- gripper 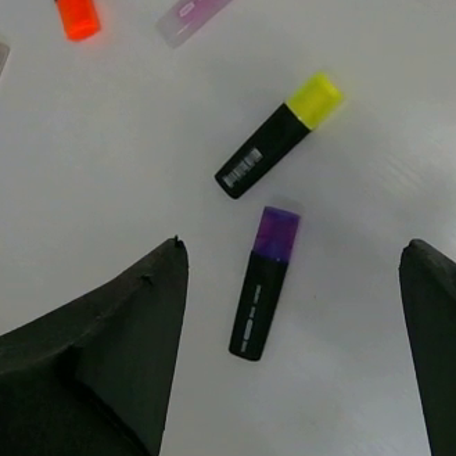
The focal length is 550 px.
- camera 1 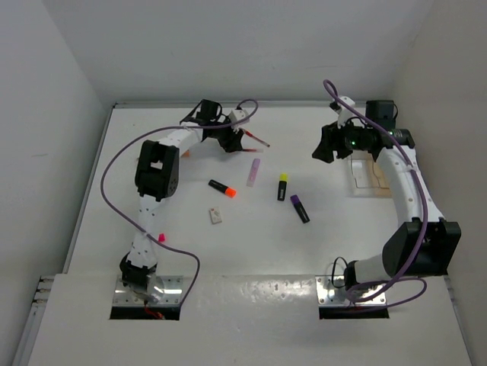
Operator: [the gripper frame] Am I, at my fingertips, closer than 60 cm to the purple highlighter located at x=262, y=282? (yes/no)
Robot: yes
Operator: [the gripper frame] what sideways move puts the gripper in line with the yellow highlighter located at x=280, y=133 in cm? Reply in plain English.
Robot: Roughly 1.1 cm to the left.
